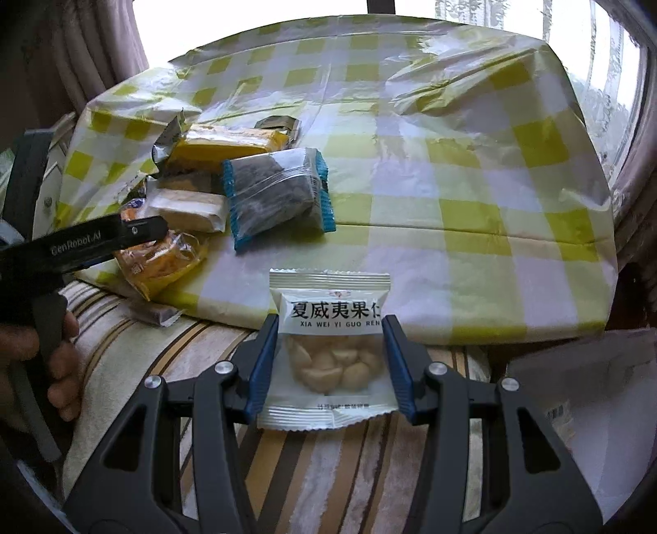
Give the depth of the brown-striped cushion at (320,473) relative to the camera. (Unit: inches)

2.9

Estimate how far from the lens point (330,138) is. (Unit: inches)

10.8

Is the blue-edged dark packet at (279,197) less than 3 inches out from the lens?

No

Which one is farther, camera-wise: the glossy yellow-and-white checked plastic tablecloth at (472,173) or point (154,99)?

point (154,99)

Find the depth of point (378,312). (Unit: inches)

4.4

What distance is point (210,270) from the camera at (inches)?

7.0

